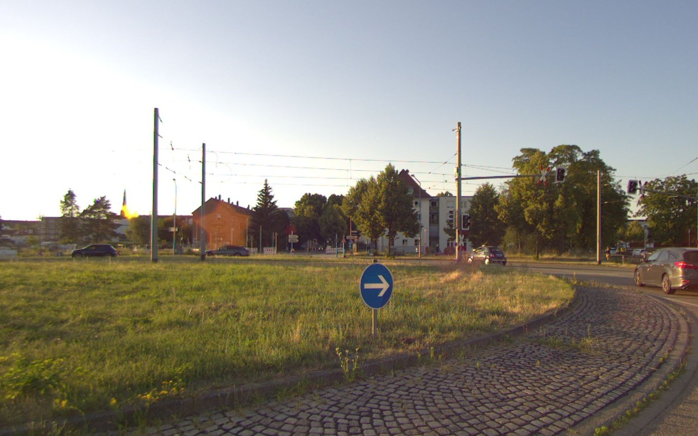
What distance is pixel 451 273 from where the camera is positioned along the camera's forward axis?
51.8 feet

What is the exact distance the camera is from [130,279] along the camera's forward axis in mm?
11143

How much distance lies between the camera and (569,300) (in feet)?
31.5

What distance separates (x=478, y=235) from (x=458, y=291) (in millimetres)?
52768

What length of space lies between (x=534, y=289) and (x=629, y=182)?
26.1 m

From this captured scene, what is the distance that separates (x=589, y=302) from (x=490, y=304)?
343 cm

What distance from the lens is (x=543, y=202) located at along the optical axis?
1753 inches

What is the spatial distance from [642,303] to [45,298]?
12504 millimetres

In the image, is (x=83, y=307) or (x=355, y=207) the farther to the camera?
(x=355, y=207)

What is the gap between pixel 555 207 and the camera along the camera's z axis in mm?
44681

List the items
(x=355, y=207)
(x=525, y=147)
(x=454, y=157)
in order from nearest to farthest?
(x=454, y=157), (x=525, y=147), (x=355, y=207)

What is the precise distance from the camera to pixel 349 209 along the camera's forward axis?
70347mm

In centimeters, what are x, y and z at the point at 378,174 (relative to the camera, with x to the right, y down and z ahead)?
(408, -579, 6058)

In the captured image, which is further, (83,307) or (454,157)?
(454,157)

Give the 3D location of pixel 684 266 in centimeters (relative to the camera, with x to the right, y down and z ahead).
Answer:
(1009, 140, 1292)

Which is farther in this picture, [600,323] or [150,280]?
[150,280]

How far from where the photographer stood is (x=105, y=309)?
702cm

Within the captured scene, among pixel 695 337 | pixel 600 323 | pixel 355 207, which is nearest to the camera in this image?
pixel 695 337

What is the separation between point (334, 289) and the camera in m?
9.49

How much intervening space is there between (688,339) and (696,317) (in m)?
2.57

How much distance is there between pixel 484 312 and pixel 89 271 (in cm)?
1075

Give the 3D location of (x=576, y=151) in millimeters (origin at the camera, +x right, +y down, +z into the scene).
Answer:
(28590, -8100, 54819)

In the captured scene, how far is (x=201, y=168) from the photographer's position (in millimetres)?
33860
